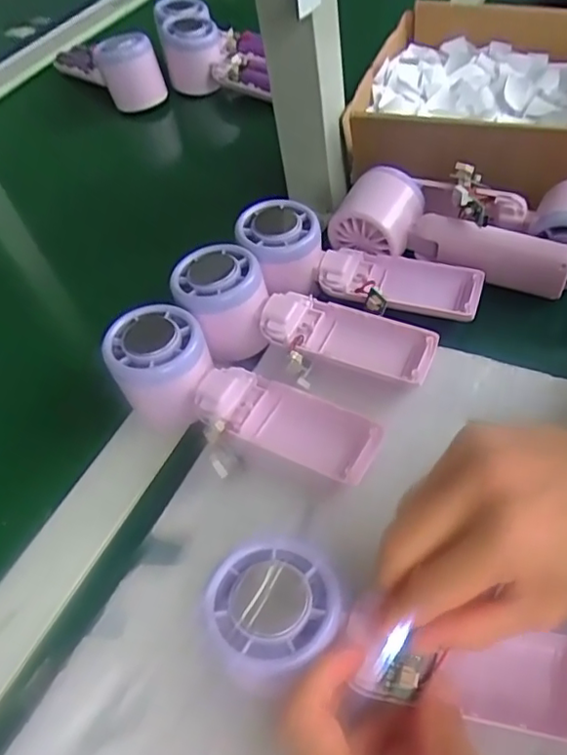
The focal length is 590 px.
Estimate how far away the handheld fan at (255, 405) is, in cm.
34.7
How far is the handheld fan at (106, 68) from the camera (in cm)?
62.4
